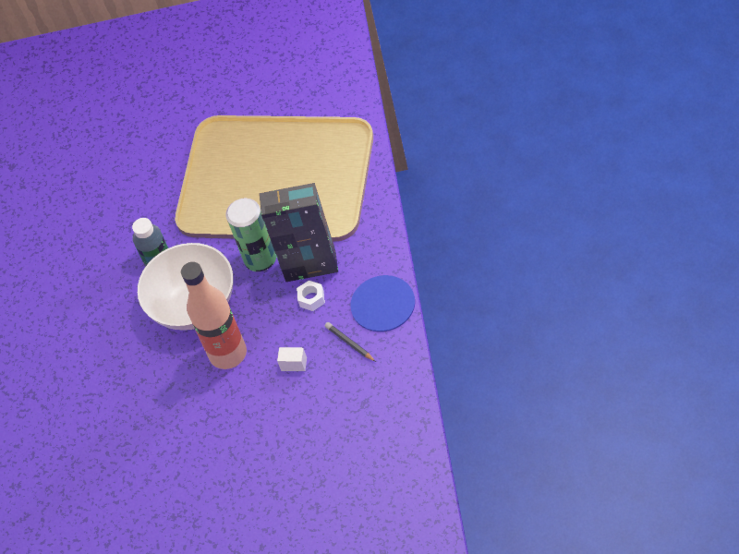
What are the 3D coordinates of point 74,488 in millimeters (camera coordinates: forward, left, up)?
(2491, 436, -313)

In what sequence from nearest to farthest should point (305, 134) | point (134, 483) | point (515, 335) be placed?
point (134, 483) → point (305, 134) → point (515, 335)

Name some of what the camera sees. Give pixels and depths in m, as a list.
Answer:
- box [298, 232]: 2.525 m
- tray [274, 163]: 2.759 m

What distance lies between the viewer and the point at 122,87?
290.5 cm

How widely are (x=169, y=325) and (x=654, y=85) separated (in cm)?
138.5

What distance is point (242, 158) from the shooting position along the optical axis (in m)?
2.775

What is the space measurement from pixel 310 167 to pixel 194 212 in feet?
0.665

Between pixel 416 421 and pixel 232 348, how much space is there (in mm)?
299

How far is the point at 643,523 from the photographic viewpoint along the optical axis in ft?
9.771

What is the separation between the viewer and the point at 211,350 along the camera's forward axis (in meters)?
2.520

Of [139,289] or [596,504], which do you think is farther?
[596,504]

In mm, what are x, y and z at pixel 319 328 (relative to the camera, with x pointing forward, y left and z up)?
(2577, 77, -78)

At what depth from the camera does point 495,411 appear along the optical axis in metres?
3.145

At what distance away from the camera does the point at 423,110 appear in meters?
3.558

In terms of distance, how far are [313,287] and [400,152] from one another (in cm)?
88.5

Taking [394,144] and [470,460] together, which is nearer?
[470,460]

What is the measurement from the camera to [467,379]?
319.1 centimetres

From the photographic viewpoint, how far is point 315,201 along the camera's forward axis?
2.475 meters
